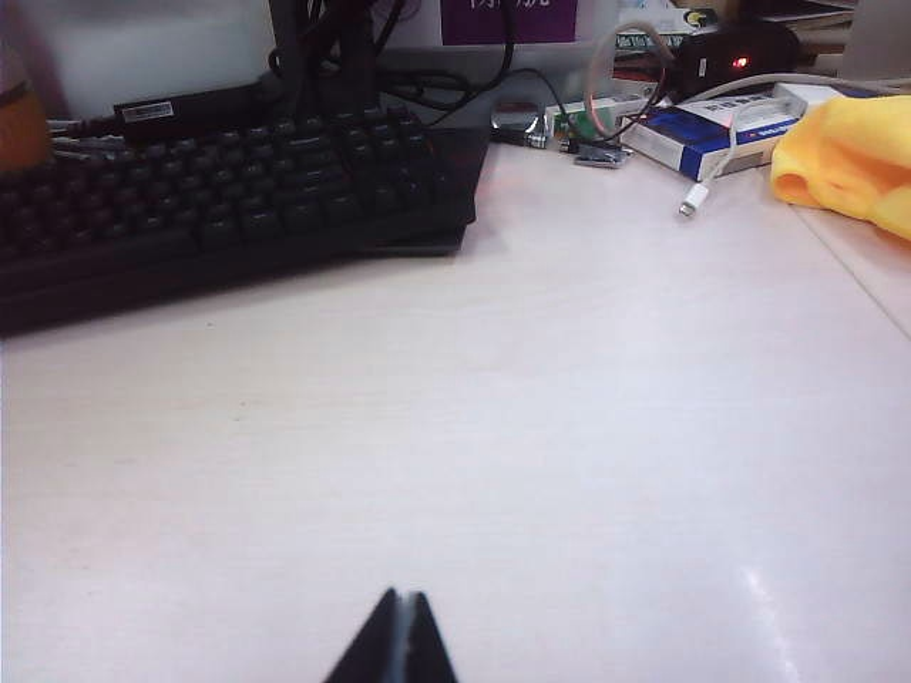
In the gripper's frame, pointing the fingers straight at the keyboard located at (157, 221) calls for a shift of 16.8 centimetres to the left and 3.8 centimetres down.
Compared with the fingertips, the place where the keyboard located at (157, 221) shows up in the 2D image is higher.
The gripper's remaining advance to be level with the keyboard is 28.7 centimetres.
